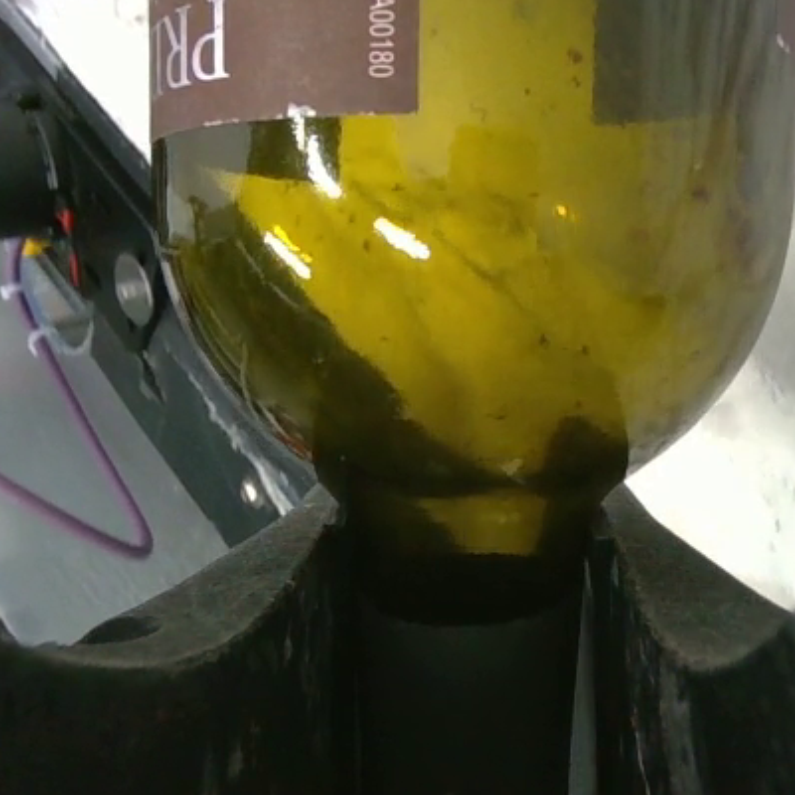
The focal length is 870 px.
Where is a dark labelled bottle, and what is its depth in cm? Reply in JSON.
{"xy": [477, 265], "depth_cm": 8.1}
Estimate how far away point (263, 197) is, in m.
0.084
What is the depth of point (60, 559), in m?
0.552
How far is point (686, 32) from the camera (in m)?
0.080
